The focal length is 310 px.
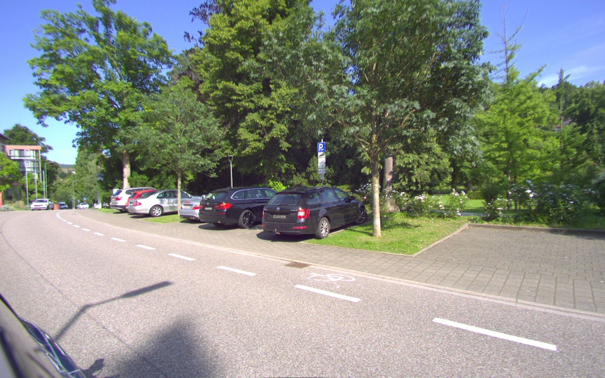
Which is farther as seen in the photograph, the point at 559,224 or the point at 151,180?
the point at 151,180

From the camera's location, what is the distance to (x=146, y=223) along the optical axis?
15.2m

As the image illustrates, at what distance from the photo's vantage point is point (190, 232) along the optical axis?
451 inches

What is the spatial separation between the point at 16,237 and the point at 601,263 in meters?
16.6

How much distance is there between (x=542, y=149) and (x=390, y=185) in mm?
9321

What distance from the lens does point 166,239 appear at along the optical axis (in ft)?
34.4

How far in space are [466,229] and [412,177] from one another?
35.9 feet

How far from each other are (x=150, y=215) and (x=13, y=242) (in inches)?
278

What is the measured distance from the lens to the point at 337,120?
27.2 feet

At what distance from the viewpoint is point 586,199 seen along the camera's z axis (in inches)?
340

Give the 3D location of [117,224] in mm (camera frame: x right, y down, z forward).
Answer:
(-8800, 1744, 15338)

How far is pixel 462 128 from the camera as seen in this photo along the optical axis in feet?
22.0

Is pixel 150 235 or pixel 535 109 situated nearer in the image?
pixel 150 235

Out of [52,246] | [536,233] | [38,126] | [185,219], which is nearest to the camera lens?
[536,233]

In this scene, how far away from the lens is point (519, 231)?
8.44m

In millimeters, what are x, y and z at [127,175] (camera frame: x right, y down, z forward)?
(-15686, -1124, 28923)

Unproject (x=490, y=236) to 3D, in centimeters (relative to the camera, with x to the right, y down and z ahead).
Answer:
(486, 119, 793)

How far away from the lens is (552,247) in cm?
650

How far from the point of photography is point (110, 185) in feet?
97.4

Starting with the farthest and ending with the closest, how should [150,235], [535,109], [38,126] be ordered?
[38,126], [535,109], [150,235]

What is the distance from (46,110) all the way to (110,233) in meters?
20.9

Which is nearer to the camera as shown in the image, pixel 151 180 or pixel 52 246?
pixel 52 246

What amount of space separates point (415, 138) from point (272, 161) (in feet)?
55.5
